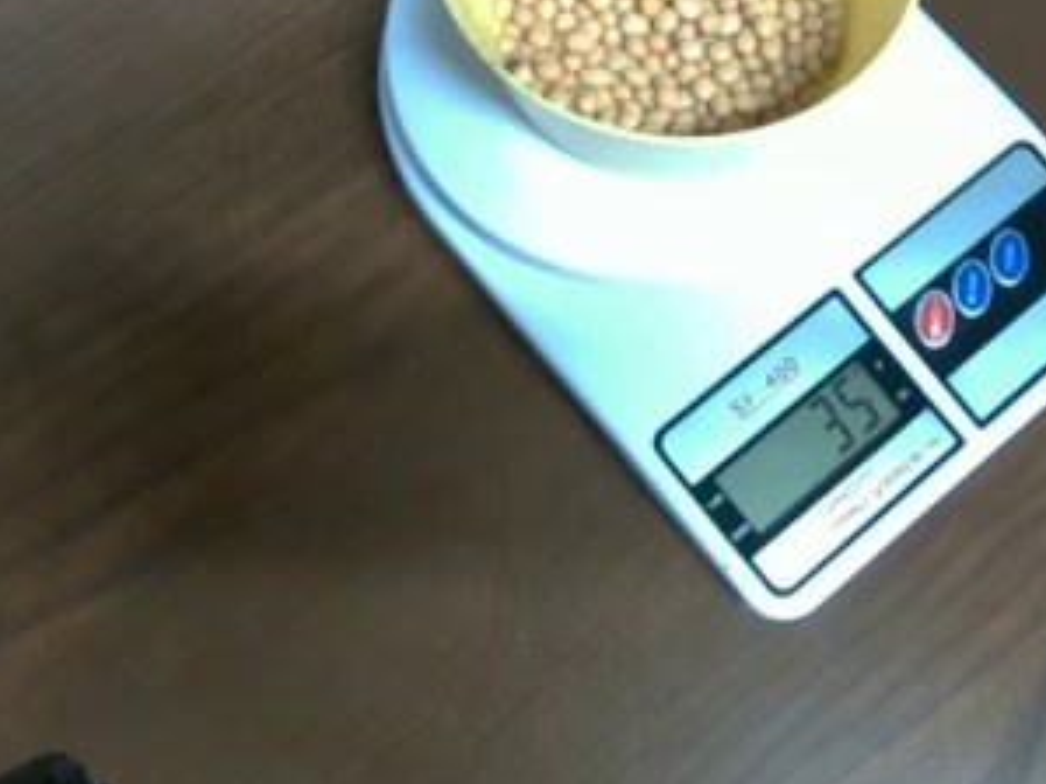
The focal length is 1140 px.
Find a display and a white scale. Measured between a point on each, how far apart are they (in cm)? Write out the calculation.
Display: pixel (844, 414), depth ≈ 30.7 cm
White scale: pixel (813, 316), depth ≈ 31.0 cm
Gap in the image plane ≈ 2.8 cm
Depth gap = 31.0 − 30.7 = 0.3 cm
Total distance = √(gap in the image plane² + depth gap²) = √(2.8² + 0.3²) = 2.8 cm
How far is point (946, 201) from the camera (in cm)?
32.1
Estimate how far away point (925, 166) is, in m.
0.321
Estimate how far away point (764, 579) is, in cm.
29.6
